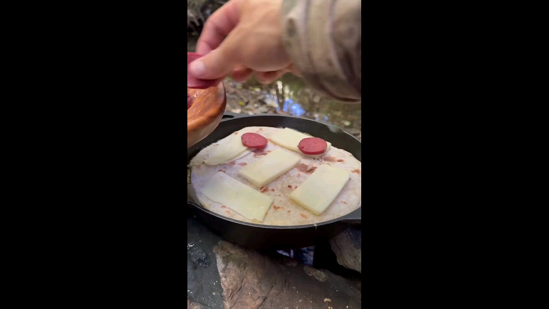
[request] Give me the range from the camera to the flatbread seen at column 280, row 184. In mm, please. No need to be exact. Tell me briefly.
[reply] Approximately 645 millimetres.
[request] distance camera the rock seen at column 278, row 282
In mm, please. No need to be exact. Tell me briefly.
[reply] Looks like 522 millimetres.
[request] I'm wondering how far the white cheese slice seen at column 237, row 196 is from the gray stone seen at column 348, row 248. In mm, please. No need to be exact. Tell me briefly.
[reply] Roughly 184 millimetres.
[request] What's the spatial distance between the surface at column 289, row 217 and the cast iron skillet seen at column 274, row 232 in mm? No need to be exact. Tell me briefly.
[reply] Around 67 millimetres, point to point.
[request] Please report the distance between the lens and the cast iron skillet seen at column 274, row 232. In mm, please. No need to be exact. Tell me briefly.
[reply] Its depth is about 516 millimetres.
